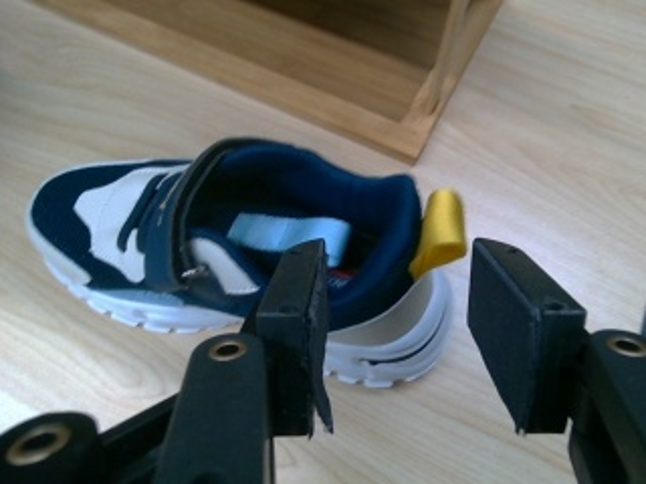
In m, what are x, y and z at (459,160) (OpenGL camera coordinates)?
(0.091, 0.055, -0.286)

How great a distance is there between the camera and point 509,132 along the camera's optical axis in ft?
0.963

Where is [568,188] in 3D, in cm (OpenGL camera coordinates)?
(16.1, 3.5, -27.3)

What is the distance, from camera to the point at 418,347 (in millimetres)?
206

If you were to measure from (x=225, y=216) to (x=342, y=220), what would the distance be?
54 mm

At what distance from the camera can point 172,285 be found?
161 mm

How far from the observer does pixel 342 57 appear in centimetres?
32.0

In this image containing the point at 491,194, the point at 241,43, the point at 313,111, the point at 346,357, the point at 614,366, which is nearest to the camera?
the point at 614,366

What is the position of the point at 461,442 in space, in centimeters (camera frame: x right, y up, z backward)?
(7.0, -10.2, -21.6)

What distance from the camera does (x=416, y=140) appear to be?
282 millimetres

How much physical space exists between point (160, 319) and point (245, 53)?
0.200 metres

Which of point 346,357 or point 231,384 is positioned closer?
point 231,384

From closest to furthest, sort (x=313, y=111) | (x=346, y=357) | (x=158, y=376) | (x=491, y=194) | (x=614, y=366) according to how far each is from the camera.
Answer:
(x=614, y=366), (x=346, y=357), (x=158, y=376), (x=491, y=194), (x=313, y=111)

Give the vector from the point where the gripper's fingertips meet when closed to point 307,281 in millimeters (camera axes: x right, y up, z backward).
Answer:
(-22, -1, 26)

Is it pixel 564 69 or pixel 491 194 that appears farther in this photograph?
pixel 564 69

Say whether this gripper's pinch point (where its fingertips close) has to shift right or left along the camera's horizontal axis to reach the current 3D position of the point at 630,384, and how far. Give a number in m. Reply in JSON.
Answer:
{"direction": "right", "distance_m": 0.023}

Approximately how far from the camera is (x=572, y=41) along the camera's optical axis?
1.076ft

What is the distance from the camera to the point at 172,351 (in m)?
0.242

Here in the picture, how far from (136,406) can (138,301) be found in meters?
0.056

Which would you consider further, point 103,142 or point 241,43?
point 241,43

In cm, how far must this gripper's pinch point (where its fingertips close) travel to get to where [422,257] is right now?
4.0

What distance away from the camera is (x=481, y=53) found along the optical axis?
325mm

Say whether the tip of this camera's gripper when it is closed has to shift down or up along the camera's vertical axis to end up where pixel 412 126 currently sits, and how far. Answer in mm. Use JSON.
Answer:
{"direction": "up", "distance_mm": 83}

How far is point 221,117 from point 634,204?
28.1 centimetres

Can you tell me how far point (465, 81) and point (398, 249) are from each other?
0.217m

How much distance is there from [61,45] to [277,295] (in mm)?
353

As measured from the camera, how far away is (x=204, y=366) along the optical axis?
2.62 inches
